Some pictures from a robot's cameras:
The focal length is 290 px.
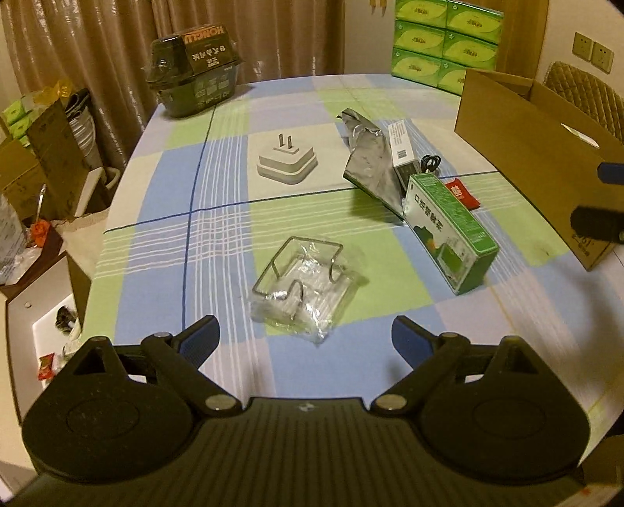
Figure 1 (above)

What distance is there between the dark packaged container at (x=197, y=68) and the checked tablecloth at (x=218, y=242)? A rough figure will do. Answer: 37 centimetres
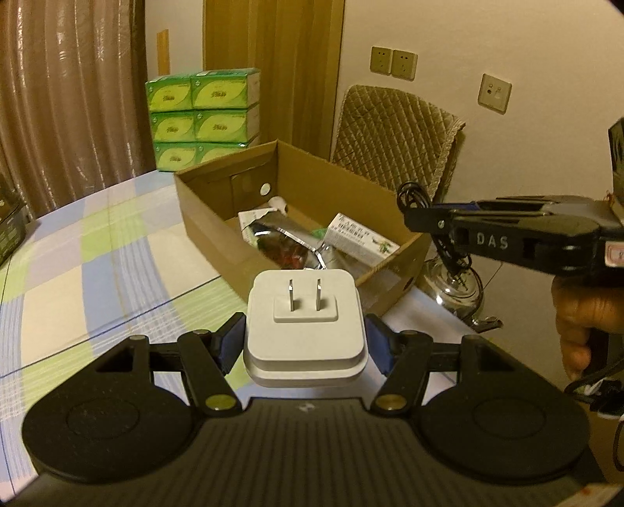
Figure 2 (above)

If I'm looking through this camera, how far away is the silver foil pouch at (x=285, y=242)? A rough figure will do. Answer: 35 centimetres
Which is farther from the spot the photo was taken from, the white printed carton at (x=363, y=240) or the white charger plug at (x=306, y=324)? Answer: the white printed carton
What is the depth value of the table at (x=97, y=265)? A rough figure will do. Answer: 42 centimetres
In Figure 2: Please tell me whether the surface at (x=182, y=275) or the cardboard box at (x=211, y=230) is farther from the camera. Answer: the surface at (x=182, y=275)
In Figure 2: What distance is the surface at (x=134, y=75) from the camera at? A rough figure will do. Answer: 106 centimetres
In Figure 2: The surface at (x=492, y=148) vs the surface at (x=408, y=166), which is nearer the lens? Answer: the surface at (x=492, y=148)
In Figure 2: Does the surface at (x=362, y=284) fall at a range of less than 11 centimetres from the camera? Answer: no
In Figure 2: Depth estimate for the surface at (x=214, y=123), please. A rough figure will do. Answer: 59 centimetres
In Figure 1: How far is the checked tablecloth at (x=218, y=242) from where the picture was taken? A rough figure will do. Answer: 30 centimetres
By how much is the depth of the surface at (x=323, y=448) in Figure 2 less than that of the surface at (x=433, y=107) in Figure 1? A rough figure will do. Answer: 47 centimetres
